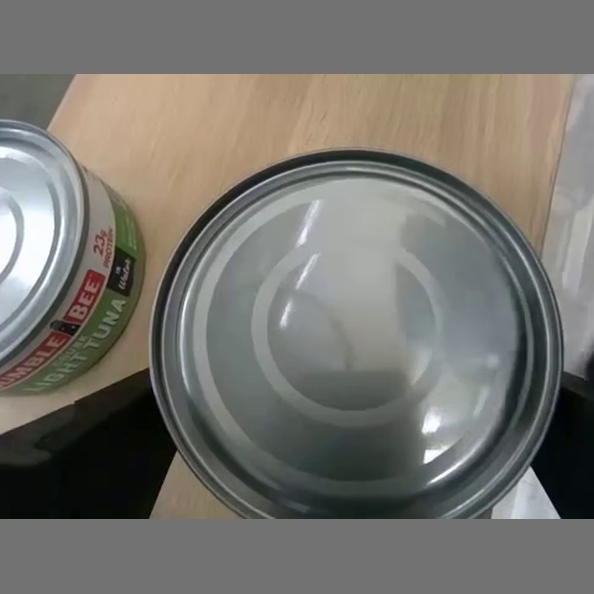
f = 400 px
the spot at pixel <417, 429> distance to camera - 6.8 cm
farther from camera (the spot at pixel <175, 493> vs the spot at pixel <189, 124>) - the spot at pixel <189, 124>
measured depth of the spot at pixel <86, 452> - 6.4 cm
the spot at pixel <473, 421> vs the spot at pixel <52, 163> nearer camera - the spot at pixel <473, 421>
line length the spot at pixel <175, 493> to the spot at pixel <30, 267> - 7.1 cm
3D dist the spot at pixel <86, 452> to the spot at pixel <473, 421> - 6.4 cm
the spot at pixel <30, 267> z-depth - 9.9 cm
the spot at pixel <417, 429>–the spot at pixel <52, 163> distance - 11.1 cm
